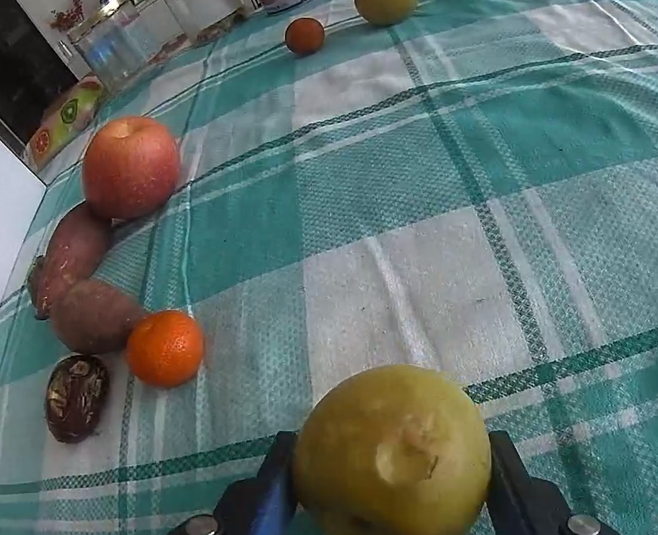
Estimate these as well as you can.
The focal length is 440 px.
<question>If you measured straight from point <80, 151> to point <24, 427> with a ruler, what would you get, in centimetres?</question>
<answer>34.8 centimeters</answer>
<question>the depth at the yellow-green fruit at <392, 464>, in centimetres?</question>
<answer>8.4 centimeters</answer>
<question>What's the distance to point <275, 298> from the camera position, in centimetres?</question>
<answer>18.3 centimeters</answer>
